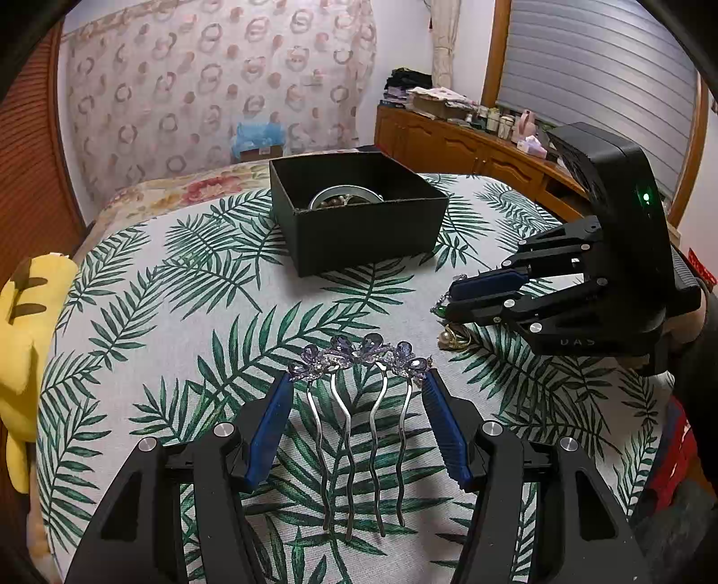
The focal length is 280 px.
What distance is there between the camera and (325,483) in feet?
0.368

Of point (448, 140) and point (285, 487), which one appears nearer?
point (285, 487)

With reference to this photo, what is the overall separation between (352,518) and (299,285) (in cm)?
15.9

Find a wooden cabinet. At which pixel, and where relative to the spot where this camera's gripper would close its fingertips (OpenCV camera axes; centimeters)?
(471,148), offset (64.5, -93.1, 117.1)

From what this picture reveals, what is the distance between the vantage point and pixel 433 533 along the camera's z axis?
0.314 feet

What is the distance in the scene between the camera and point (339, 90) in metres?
1.622

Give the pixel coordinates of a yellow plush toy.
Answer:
(22, 341)

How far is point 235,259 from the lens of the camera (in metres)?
0.218

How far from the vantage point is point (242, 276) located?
0.205m

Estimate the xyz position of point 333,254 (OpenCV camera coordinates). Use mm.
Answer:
(-19, -38, 204)

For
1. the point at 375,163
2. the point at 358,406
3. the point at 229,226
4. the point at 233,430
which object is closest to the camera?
the point at 233,430

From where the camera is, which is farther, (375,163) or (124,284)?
(375,163)

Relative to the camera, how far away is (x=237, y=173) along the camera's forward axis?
1.071 metres

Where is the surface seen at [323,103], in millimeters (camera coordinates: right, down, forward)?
(-267, -1512, 1657)

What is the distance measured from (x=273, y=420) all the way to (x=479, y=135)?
167.5cm

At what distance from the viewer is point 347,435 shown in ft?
0.417

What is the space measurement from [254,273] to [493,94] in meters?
2.142

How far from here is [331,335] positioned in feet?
0.573

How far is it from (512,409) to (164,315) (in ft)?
0.820
